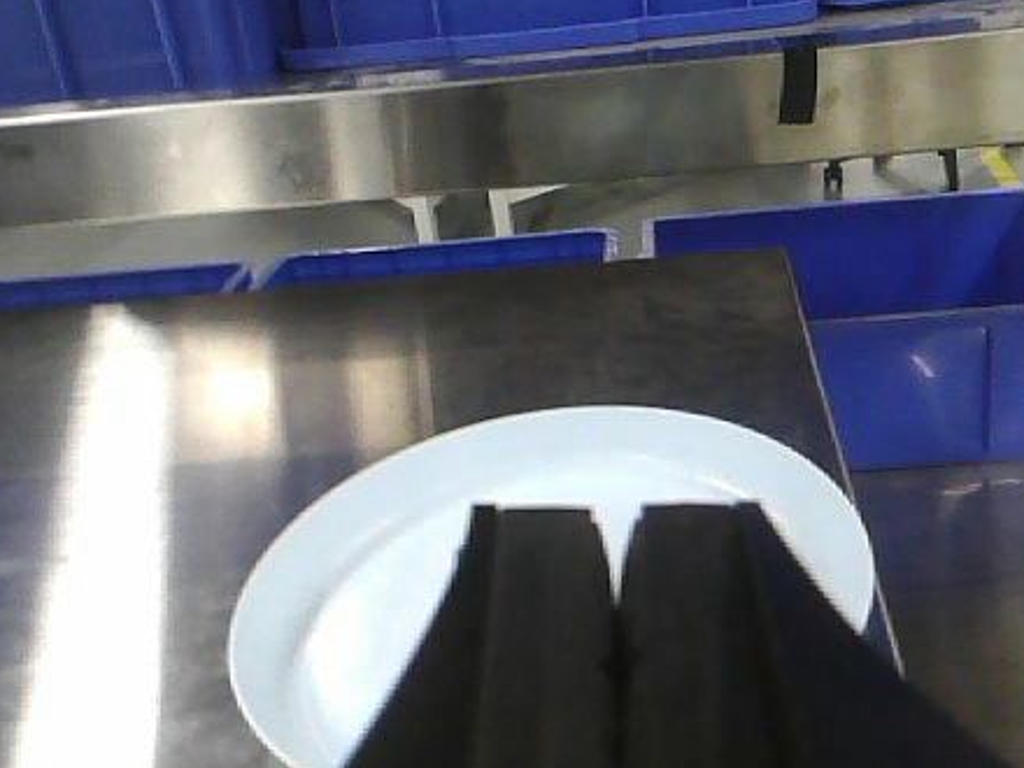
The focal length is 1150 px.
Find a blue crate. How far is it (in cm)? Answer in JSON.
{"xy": [969, 317], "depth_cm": 106.8}
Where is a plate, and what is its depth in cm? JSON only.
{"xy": [333, 615], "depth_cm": 36.0}
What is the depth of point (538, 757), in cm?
8.1
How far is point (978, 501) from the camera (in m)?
1.089
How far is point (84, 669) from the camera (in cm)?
35.2
